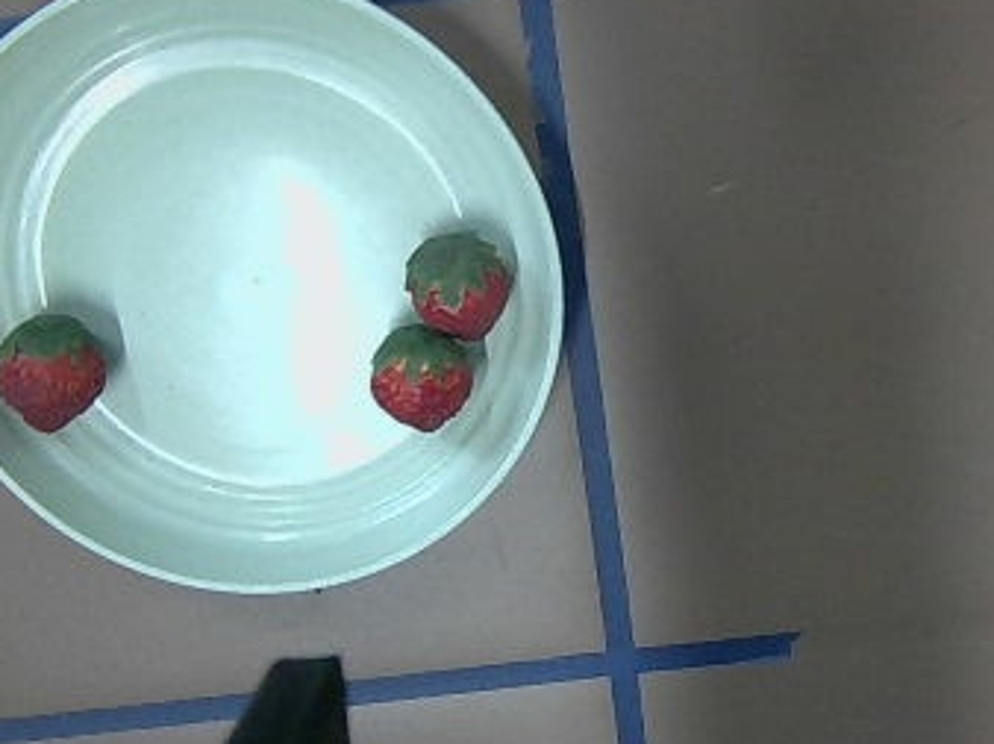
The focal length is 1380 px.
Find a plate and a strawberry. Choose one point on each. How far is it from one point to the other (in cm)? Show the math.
Plate: pixel (201, 160), depth ≈ 42.7 cm
Strawberry: pixel (51, 366), depth ≈ 42.1 cm
Gap in the image plane ≈ 7.8 cm
Depth gap = 42.7 - 42.1 = 0.6 cm
Total distance = √(gap in the image plane² + depth gap²) = √(7.8² + 0.6²) = 7.8 cm
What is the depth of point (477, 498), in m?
0.441
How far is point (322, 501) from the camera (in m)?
0.455
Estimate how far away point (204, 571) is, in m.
0.444
